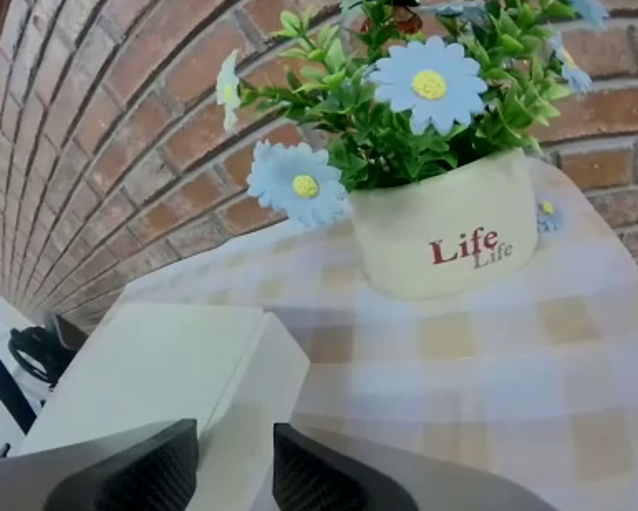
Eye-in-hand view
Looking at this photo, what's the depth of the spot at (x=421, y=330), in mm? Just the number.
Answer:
157
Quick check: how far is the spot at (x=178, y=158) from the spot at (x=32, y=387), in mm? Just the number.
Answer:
2076
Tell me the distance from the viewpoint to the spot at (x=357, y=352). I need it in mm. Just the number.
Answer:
164
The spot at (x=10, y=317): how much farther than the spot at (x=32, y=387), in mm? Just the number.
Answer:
282
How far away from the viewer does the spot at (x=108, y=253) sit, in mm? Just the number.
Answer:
442
